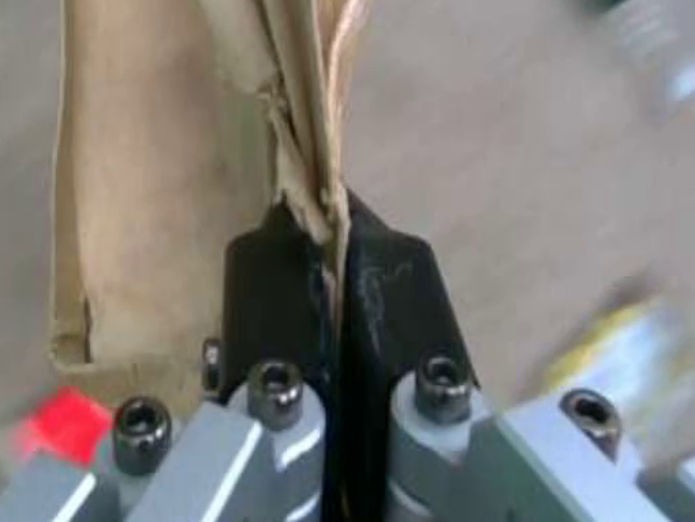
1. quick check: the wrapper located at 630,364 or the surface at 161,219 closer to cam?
the surface at 161,219
